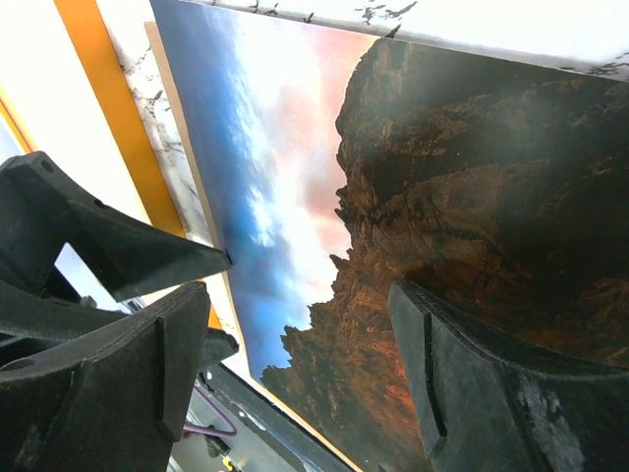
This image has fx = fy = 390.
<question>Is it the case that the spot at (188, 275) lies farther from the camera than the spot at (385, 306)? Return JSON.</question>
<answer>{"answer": true}</answer>
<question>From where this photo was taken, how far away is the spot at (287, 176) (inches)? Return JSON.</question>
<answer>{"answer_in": 6.1}</answer>
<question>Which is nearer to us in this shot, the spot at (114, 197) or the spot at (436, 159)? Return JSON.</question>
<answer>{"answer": "spot at (436, 159)"}</answer>
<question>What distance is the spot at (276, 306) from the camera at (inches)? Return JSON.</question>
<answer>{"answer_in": 9.2}</answer>
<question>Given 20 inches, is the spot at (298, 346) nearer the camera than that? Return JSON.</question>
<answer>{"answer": true}</answer>
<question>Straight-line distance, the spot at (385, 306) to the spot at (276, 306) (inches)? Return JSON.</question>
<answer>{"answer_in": 3.6}</answer>
